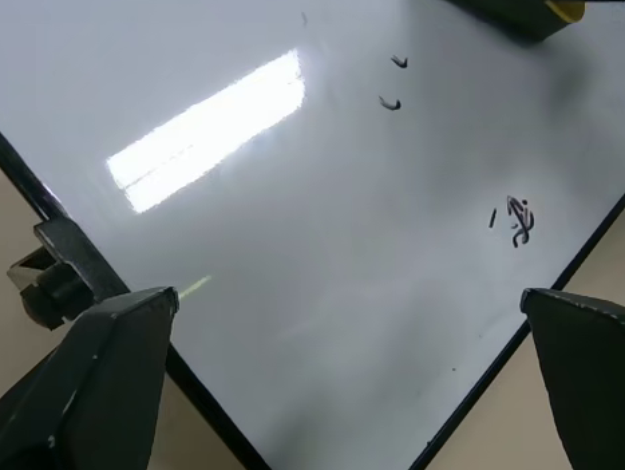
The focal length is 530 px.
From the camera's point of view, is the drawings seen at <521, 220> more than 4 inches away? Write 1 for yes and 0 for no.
1
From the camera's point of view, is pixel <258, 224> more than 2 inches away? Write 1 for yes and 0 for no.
1
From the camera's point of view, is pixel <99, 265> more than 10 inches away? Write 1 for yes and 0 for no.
0
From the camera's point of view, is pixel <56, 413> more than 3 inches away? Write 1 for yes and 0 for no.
0
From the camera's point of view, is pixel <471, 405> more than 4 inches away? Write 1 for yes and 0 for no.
1
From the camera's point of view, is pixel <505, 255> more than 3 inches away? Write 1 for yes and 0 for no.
1
